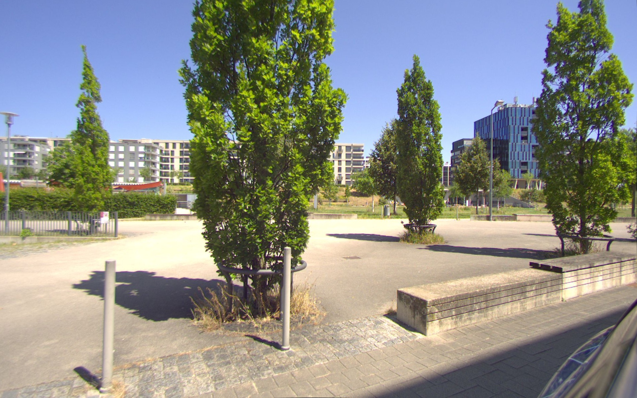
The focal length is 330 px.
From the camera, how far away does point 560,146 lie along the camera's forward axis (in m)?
8.81

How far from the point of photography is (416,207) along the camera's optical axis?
12.4 metres

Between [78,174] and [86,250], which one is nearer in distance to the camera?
[86,250]

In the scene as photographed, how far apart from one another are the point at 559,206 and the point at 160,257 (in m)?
10.8

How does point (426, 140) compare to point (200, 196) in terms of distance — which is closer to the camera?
point (200, 196)

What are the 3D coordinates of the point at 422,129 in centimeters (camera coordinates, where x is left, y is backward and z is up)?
(-392, -1193, 228)

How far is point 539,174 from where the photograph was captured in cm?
950

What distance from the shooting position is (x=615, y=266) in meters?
6.00

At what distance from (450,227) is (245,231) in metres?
15.3

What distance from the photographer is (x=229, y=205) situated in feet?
13.5

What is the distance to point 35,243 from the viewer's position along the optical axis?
1176cm

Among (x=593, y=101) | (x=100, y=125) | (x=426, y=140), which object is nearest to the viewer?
(x=593, y=101)

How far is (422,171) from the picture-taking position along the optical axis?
43.1 feet

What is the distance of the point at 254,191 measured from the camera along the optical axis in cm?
375

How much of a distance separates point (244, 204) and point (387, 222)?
53.7 ft

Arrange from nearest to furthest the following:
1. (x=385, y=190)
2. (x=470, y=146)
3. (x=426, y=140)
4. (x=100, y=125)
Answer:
(x=426, y=140) < (x=100, y=125) < (x=385, y=190) < (x=470, y=146)

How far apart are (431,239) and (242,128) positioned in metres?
10.1

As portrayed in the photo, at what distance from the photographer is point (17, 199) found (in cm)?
2373

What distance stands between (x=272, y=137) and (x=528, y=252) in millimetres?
8773

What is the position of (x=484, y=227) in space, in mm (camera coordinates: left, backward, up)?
(-8701, -16798, -1590)

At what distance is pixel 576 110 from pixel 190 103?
10.1 meters

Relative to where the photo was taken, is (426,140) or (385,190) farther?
(385,190)

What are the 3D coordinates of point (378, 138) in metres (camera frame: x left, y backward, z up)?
(-5.74, -29.67, 4.88)
